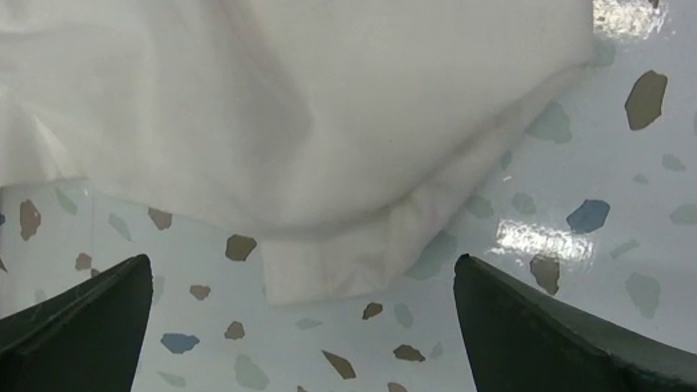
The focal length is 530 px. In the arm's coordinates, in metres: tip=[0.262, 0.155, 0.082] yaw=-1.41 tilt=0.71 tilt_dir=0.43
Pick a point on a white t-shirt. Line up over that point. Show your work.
White t-shirt: at (336, 259)
Where the gripper would land: (342, 217)
Offset right in the image ≈ -0.003 m
Offset up in the image ≈ -0.019 m
Image right, in the arm's axes = (cos(yaw), sin(yaw)) = (cos(-1.41), sin(-1.41)) = (0.160, -0.987)
Image up, in the arm's axes = (-sin(yaw), cos(yaw)) = (0.987, 0.160)
Move = offset right · image right + offset up · image up = -0.003 · (0.160, -0.987) + (-0.019) · (0.987, 0.160) = (-0.019, 0.000) m
New position = tip + move = (0.262, 0.155) + (-0.019, 0.000) = (0.243, 0.155) m
Distance to move = √((-0.019)² + 0.000²) = 0.019 m
Lined up before moving (within 0.02 m)? 0.019 < 0.02, so yes
